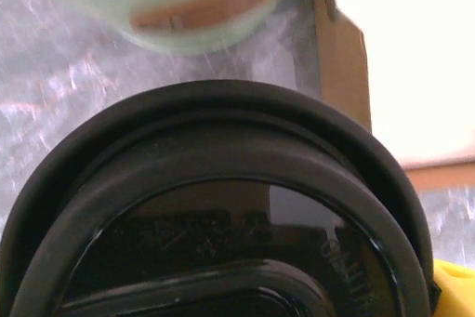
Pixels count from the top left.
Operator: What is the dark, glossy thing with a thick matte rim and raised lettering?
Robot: A black lid-like object
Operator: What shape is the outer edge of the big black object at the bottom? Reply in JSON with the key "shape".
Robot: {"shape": "round"}
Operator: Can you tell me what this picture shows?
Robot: A close-up of a round black lid-like object on a grey, streaky surface, with a blurry pale green item, a white and brown item and a bit of something yellow around it.
